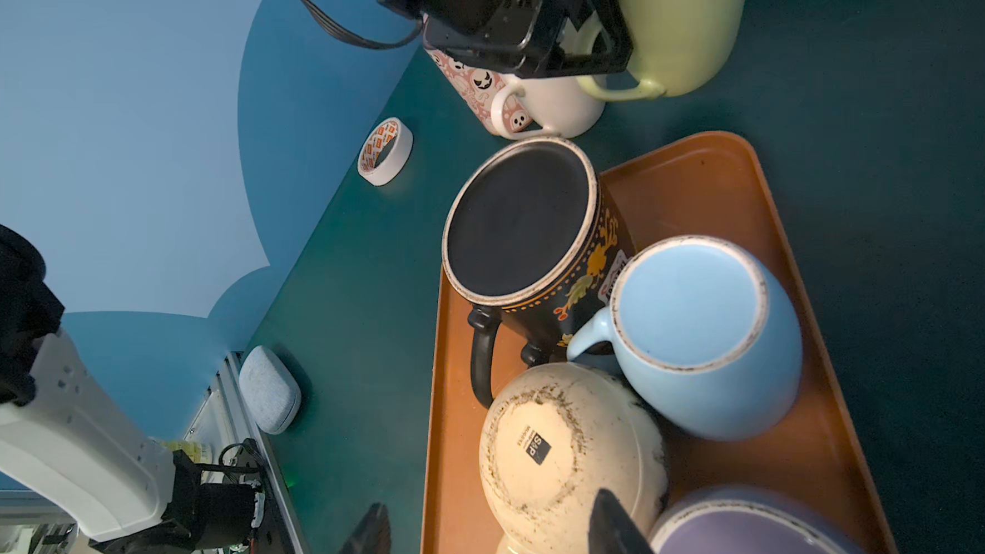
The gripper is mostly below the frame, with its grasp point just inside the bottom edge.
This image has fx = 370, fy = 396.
vertical offset of the green mug located at 685,52 from the tool axis in the gripper's own frame? Tell me briefly.

Approximately 11.2 centimetres up.

How much more must the gripper move forward for its fingers to be level with the green mug located at 685,52? Tell me briefly.

Something like 19.4 centimetres.

How far should the hand move laterally to line up with the green mug located at 685,52? Tell me briefly.

That's 12.8 centimetres right.

